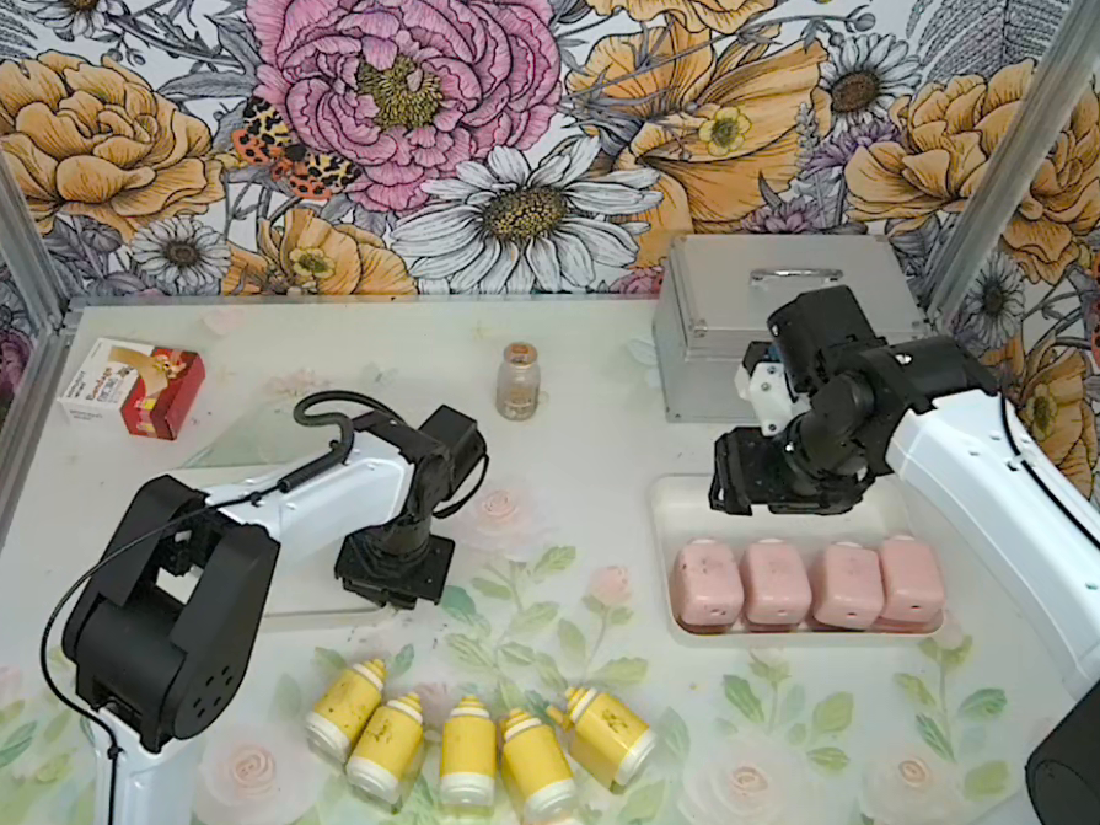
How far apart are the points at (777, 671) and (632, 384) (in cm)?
39.1
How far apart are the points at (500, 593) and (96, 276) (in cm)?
70.1
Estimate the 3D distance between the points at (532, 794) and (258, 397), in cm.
58.0
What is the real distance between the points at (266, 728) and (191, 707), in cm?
38.3
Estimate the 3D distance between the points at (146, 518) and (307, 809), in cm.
42.1
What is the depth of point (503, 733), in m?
0.812
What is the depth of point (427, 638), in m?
0.940
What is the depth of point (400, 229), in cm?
119.0
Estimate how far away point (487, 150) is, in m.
1.098
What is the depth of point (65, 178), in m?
1.128
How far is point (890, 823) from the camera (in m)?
0.825
